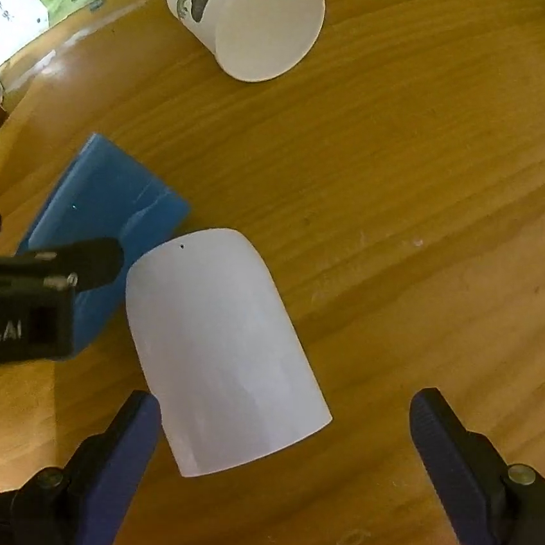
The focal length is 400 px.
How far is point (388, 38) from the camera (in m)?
0.207
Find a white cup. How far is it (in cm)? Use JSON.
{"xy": [222, 356], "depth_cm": 13.6}
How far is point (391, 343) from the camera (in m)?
0.180
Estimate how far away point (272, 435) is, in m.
0.131
